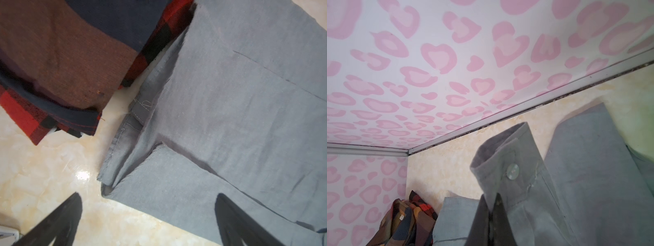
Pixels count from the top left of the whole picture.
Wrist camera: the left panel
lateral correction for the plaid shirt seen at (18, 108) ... Left.
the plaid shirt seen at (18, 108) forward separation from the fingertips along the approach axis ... 6 cm.
